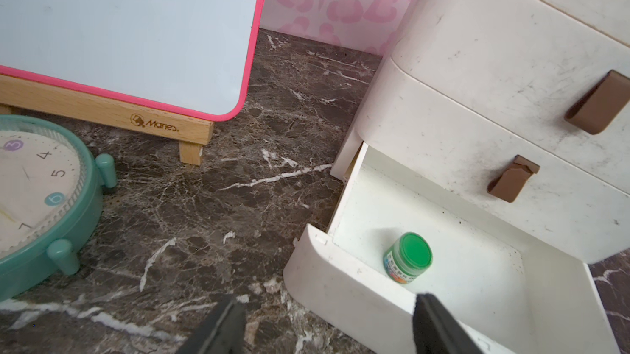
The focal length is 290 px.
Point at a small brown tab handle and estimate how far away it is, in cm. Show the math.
Pixel: (600, 106)
Endpoints: (590, 90), (616, 115)
Size in the image = √((616 − 590)² + (115 − 90)²) = 36 px
Actual size ≈ 2.3 cm
Depth = focal length × actual size ÷ size in the image = 290 × 2.3 ÷ 36 = 18.5 cm
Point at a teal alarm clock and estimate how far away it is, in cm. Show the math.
Pixel: (20, 180)
Endpoints: (23, 116), (23, 290)
Size in the image = 290 − 116 = 174 px
Actual size ≈ 11.9 cm
Depth = focal length × actual size ÷ size in the image = 290 × 11.9 ÷ 174 = 19.8 cm
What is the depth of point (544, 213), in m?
0.25
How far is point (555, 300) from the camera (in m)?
0.29
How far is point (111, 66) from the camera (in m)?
0.23
